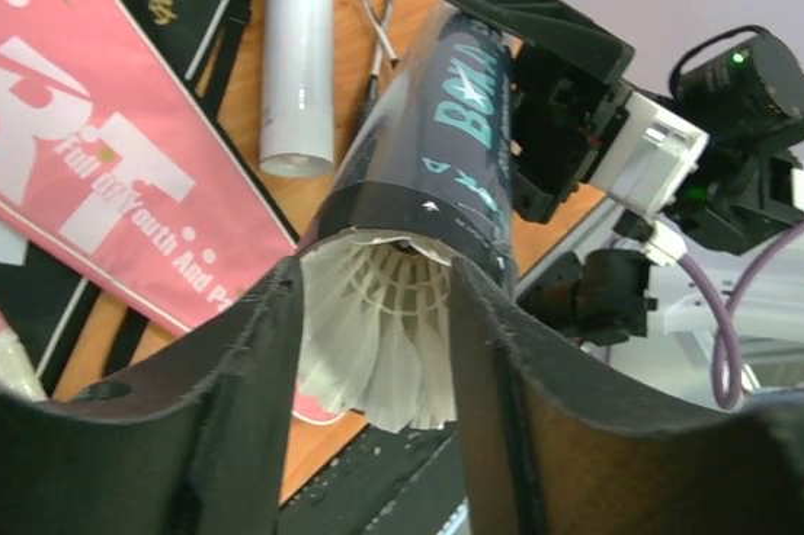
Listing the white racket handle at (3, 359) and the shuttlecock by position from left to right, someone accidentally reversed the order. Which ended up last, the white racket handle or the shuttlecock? the white racket handle
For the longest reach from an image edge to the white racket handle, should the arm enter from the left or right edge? right
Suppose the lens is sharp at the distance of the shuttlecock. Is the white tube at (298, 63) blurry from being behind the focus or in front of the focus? behind the focus
